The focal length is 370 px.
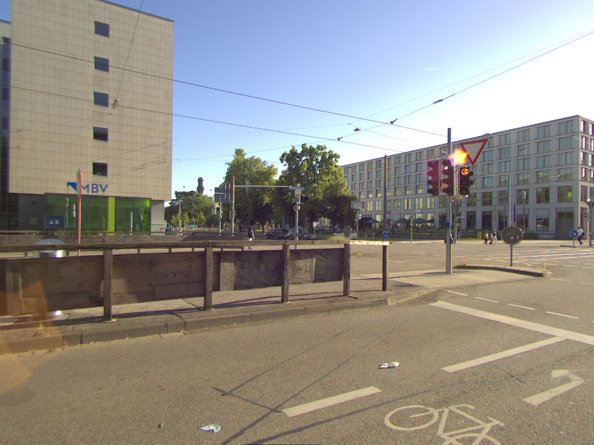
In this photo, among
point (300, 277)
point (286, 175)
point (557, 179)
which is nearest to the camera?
point (300, 277)

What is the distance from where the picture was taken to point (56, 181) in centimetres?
3308

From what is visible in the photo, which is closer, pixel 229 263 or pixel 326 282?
pixel 229 263

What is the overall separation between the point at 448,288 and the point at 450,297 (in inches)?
40.2

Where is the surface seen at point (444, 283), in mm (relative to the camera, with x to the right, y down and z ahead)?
(3732, 1479, 9409)

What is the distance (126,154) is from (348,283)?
112 ft

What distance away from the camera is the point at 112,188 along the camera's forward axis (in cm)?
3563

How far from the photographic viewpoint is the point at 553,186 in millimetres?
74919

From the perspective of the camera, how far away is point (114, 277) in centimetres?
503

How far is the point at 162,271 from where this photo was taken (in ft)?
17.6

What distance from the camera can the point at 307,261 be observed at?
22.3 ft

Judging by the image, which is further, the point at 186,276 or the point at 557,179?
the point at 557,179

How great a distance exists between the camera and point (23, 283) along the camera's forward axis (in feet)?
14.6

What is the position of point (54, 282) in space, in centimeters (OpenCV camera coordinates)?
(-316, 76, 464)

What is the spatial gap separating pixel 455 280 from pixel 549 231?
262ft

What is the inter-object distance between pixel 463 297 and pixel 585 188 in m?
85.6

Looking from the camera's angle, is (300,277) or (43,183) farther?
(43,183)

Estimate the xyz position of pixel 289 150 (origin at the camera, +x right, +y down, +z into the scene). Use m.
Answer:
(-1.47, -12.37, 65.15)

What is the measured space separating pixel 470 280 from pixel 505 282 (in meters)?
0.89

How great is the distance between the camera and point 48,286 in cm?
460

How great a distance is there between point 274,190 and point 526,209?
175 ft

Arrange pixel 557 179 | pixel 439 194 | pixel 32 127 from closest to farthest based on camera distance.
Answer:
1. pixel 439 194
2. pixel 32 127
3. pixel 557 179

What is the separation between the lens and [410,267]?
12930mm
